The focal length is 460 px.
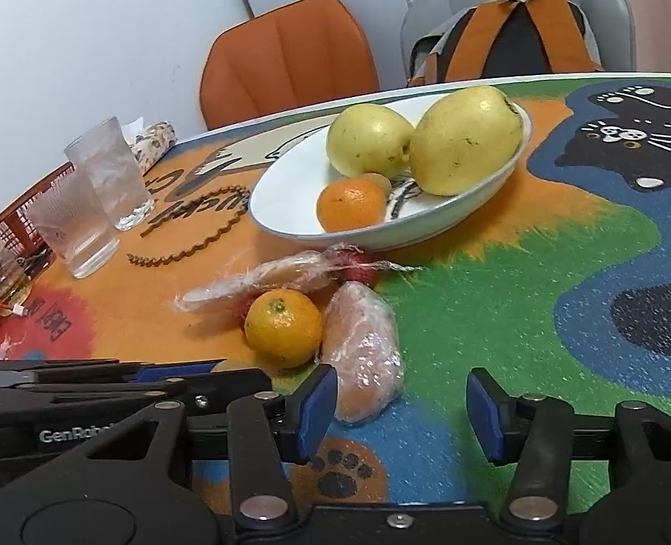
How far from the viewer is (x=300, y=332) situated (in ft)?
0.724

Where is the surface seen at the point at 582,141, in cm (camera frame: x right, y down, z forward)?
(18.8, -10.2, 30.6)

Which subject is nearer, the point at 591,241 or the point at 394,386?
the point at 394,386

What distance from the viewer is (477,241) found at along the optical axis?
0.858 ft

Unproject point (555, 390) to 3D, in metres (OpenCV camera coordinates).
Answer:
(0.088, 0.049, 0.167)

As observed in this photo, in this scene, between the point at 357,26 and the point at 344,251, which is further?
the point at 357,26

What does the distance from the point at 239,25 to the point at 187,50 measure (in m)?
0.173

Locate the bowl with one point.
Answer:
(289, 223)

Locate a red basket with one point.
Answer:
[21,223]

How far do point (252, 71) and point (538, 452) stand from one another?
4.106ft

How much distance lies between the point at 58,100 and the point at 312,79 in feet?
2.128

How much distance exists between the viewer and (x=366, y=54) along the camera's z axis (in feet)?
3.358

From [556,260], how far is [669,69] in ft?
4.727

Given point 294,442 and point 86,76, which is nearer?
point 294,442

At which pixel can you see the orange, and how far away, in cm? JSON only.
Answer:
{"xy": [284, 329], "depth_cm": 22.0}

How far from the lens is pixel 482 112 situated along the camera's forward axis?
0.818ft

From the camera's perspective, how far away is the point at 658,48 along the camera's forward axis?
106.5 cm

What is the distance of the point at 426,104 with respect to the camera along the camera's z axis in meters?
0.372

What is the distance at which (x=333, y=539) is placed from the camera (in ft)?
0.173

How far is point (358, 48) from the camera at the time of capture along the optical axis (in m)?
1.025
